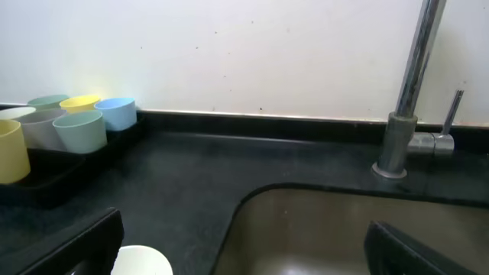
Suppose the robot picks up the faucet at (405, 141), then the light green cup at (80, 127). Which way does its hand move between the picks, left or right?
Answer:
left
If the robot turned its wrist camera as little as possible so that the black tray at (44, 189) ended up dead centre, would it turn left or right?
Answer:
left
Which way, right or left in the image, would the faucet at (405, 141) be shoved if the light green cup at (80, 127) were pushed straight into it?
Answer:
right
